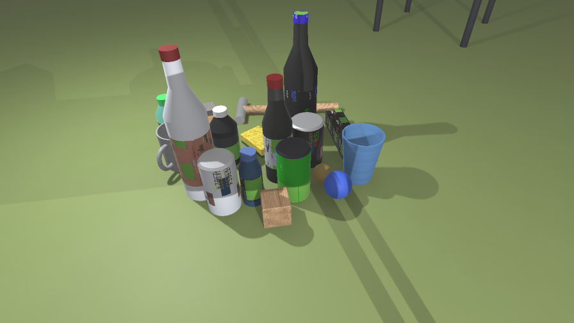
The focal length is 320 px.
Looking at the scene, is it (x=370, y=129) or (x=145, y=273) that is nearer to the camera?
(x=145, y=273)

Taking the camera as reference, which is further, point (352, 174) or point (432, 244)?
point (352, 174)

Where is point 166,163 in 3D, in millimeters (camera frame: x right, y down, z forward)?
(-278, 4, 739)

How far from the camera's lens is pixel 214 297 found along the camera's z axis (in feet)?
1.63

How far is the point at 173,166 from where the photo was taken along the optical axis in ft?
2.35

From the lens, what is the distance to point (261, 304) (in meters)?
0.48

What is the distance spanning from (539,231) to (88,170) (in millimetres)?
938

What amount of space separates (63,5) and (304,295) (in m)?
2.42

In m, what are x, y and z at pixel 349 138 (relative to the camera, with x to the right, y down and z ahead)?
(0.132, -0.048, 0.678)

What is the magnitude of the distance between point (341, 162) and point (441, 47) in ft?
2.88

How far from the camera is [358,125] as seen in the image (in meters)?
0.67

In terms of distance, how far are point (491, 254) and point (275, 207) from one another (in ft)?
1.24

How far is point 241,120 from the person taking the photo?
87.4 cm

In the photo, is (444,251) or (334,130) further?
(334,130)

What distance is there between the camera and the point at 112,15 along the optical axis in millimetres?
1820

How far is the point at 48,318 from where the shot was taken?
0.48 meters

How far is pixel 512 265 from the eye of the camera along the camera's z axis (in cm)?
52.6
